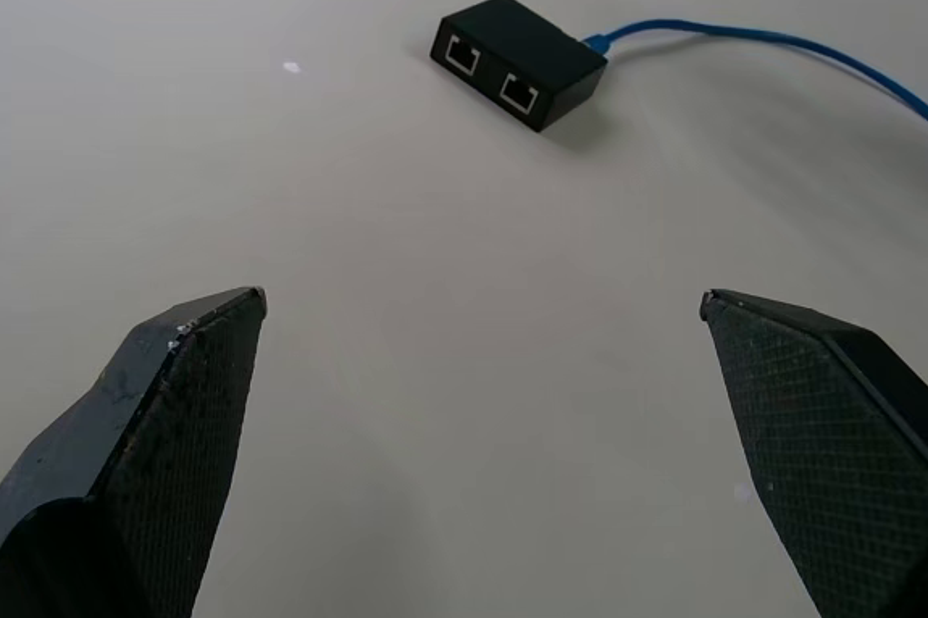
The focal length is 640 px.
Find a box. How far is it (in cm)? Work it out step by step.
Location: (518, 62)
Endpoints: (451, 15), (582, 102)
Size in the image = sqrt((582 - 451)^2 + (102 - 15)^2) = 157 px
True size ≈ 6.4 cm
Depth = focal length * true size / size in the image = 640 * 6.4 / 157 = 26.1 cm
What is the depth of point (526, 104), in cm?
24.7
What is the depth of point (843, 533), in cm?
6.6
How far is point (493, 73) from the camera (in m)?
0.249
